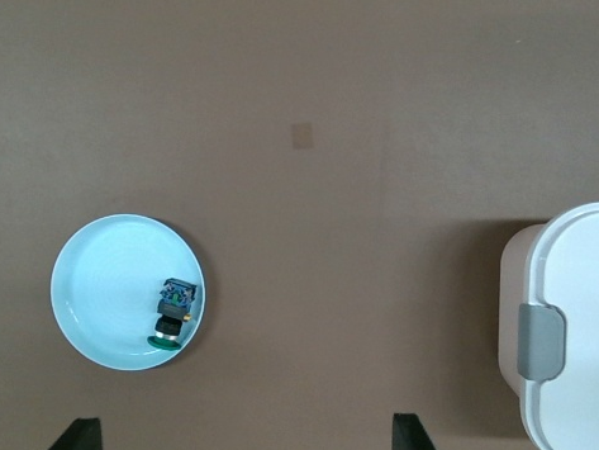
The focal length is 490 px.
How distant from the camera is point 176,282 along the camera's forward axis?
1.835 feet

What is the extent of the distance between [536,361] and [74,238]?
0.497 meters

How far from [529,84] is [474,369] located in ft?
1.091

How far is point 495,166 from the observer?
56.9 centimetres

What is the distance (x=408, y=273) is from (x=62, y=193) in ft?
1.388

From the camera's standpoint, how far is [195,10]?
0.573 metres

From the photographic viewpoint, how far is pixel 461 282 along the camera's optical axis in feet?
1.880

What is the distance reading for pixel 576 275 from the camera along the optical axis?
0.417 metres

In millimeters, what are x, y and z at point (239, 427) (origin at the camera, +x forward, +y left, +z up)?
(583, 72, -245)

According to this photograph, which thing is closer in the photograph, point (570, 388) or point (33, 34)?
point (570, 388)

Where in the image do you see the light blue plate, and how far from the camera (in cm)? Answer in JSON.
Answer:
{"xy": [101, 311], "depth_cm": 58.0}

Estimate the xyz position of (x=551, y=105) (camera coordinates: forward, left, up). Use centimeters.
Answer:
(56.6, -28.4, 13.4)

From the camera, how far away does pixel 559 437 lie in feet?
1.377

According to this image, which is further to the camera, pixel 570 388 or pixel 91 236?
pixel 91 236

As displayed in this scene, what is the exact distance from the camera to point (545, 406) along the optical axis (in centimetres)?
42.0

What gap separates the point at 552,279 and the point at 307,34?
368 mm

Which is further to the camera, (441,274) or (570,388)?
(441,274)

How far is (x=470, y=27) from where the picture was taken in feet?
1.857
